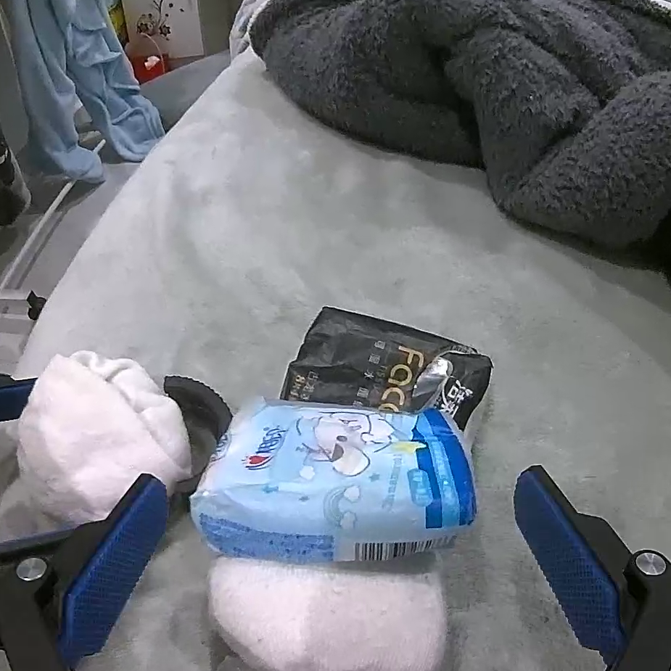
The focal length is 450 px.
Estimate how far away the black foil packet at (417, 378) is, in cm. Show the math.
Physical size ≈ 7.3 cm
Opposite edges: (298, 351), (484, 393)
Apparent size = sqrt((484 - 298)^2 + (393 - 351)^2) = 191 px
Depth = focal length * physical size / apparent size = 450 * 7.3 / 191 = 17.2 cm
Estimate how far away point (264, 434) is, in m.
0.13
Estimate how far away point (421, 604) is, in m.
0.09
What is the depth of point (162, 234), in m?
0.24
